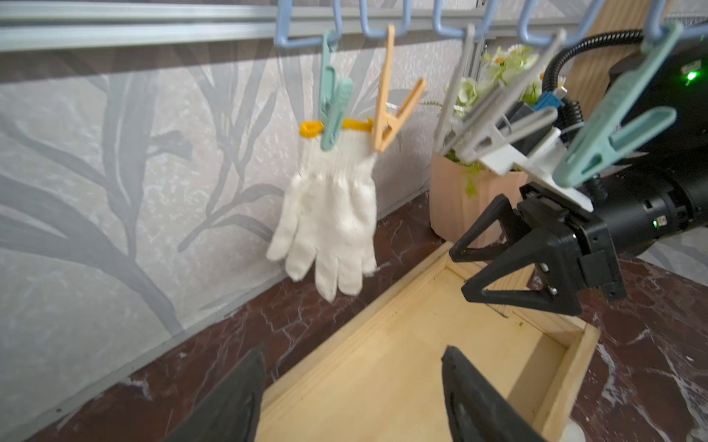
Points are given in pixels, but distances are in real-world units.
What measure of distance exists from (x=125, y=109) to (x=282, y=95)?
0.19 meters

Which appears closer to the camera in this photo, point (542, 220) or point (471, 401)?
point (471, 401)

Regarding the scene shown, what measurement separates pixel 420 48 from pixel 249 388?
2.069ft

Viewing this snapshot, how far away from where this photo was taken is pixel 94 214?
11.61 inches

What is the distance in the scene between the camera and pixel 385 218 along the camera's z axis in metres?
0.63

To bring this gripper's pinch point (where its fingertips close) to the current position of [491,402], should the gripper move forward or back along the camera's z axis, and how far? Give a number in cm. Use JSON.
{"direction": "back", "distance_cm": 2.9}

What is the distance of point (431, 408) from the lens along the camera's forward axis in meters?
0.31

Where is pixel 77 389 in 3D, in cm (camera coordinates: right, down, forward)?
(-39.6, 22.8, 35.6)

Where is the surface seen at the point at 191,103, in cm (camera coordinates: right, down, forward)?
(-20.6, -13.9, 31.6)

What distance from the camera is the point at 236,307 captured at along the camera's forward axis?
0.44 metres

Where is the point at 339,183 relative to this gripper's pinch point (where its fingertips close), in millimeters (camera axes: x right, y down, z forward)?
(-10, -76, 93)

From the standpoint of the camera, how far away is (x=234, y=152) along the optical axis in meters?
0.37

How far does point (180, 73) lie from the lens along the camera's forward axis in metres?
0.30

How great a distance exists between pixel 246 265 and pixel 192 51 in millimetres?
319

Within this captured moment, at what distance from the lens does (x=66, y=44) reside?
0.21 m

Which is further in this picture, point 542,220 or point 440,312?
point 440,312

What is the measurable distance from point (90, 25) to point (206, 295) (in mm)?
358

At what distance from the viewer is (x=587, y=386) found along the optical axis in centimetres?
33.3

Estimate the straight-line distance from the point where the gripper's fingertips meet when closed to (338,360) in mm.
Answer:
289

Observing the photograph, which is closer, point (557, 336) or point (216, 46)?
point (216, 46)

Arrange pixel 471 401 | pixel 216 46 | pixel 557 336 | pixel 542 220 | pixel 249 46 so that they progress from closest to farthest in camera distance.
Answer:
pixel 471 401, pixel 542 220, pixel 216 46, pixel 249 46, pixel 557 336

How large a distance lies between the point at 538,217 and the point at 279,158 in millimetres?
371

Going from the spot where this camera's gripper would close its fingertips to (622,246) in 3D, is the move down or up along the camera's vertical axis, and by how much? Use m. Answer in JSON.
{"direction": "up", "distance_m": 0.032}

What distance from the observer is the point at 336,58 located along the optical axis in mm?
422

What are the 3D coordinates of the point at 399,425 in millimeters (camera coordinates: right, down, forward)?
(57, 235, 301)

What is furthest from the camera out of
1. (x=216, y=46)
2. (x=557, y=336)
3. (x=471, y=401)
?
(x=557, y=336)

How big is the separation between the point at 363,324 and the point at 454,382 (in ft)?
0.96
